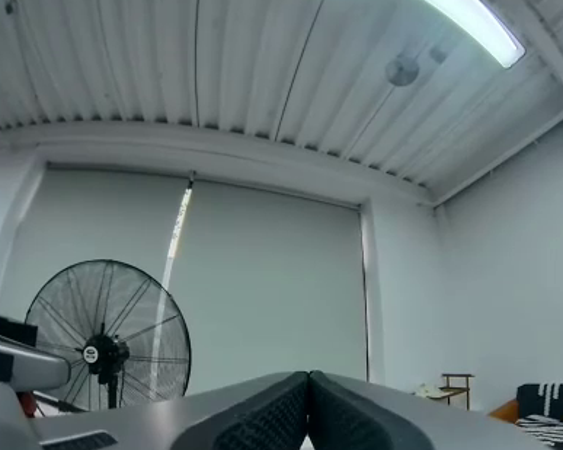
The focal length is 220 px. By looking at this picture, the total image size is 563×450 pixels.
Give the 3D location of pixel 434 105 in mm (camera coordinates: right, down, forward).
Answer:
(1340, -1140, 1644)

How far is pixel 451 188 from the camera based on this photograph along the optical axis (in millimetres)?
2265

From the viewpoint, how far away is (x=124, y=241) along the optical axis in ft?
5.809

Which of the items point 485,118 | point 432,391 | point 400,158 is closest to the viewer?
point 432,391

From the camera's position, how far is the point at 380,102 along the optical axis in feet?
5.709

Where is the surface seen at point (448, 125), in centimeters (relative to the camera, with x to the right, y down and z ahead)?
(161.4, -104.8, 177.8)

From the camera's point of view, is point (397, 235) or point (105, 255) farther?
point (397, 235)

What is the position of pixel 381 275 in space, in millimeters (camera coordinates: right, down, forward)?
(967, 477, 1944)

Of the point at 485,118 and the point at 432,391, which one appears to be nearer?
the point at 432,391

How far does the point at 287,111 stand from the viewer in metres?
1.957

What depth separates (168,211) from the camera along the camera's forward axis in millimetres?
1990

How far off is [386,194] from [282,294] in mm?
1691

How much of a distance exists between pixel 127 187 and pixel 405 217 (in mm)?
3039

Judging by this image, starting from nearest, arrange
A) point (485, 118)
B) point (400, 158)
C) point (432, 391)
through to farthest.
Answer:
point (432, 391)
point (485, 118)
point (400, 158)

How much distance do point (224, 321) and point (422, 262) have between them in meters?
2.161

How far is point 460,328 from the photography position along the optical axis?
184.7cm

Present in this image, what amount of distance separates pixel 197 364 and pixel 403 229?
247.3 centimetres

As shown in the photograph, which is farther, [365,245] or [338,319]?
[365,245]

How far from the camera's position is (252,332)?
1674 millimetres

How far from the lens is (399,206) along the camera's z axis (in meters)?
2.464

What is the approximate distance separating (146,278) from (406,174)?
2.814 metres

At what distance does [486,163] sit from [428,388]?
240.1 cm

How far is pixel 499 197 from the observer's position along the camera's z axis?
1.759 m
